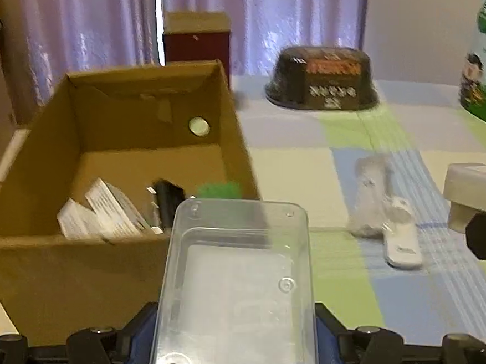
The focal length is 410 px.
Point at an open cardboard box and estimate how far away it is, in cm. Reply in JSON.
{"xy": [36, 256], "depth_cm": 25.9}
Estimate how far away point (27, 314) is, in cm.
29.5
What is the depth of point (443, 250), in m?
0.433
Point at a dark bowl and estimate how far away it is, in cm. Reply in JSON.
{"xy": [321, 79], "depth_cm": 66.8}
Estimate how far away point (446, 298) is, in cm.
37.9
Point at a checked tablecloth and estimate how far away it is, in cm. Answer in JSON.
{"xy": [440, 301], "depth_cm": 37.6}
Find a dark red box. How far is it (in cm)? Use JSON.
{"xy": [197, 40], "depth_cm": 58.9}
